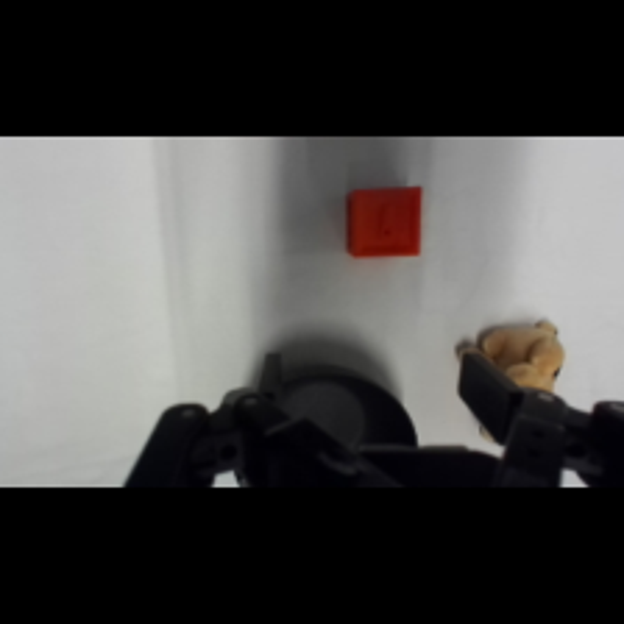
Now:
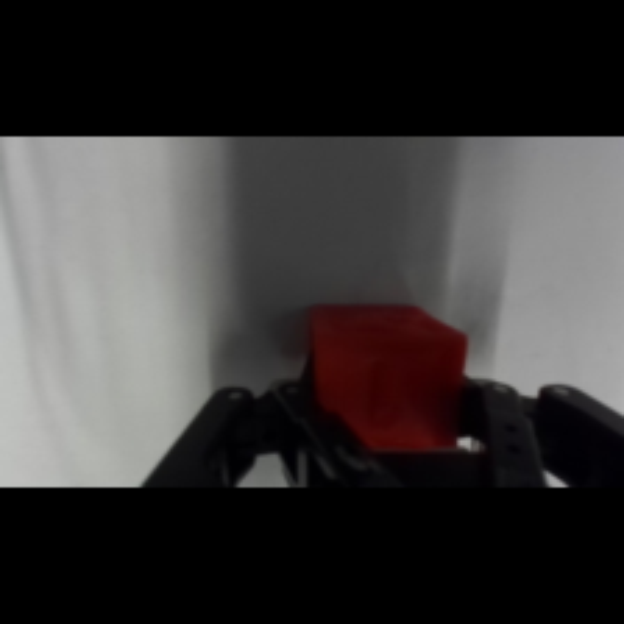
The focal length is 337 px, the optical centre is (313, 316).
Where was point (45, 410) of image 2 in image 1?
[202, 253]
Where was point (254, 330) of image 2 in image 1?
[308, 211]
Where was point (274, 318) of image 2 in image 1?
[318, 205]
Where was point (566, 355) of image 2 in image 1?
[476, 229]
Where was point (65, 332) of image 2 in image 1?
[214, 211]
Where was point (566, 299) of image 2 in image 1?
[475, 197]
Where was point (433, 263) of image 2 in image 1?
[401, 176]
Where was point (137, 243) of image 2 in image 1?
[252, 164]
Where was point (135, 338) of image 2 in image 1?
[248, 215]
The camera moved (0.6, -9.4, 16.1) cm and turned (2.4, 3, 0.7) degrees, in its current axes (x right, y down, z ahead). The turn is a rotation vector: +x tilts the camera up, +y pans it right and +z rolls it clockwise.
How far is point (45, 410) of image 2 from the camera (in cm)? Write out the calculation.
Same point in image 1: (202, 253)
Lens distortion: small
Corrected for the turn = (202, 253) rotated by (-2.4, -3, -0.7) degrees = (182, 268)
Disparity in y = 268 - 410 = -142 px
Pixels from centre = 268 - 316 = -48 px
Depth = (focal length * move down - pixels from centre * move ahead) / disparity = (337 * (-9.4) - (-48) * 16.1) / (-142) = (-3167.8 - (-772.8)) / (-142) = -2395 / (-142) = 16.9 cm
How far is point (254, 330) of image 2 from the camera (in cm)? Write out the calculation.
Same point in image 1: (308, 211)
Lens distortion: small
Corrected for the turn = (308, 211) rotated by (-2.4, -3, -0.7) degrees = (289, 226)
Disparity in y = 226 - 330 = -104 px
Pixels from centre = 226 - 316 = -90 px
Depth = (focal length * move down - pixels from centre * move ahead) / disparity = (337 * (-9.4) - (-90) * 16.1) / (-104) = (-3167.8 - (-1449)) / (-104) = -1718.8 / (-104) = 16.5 cm
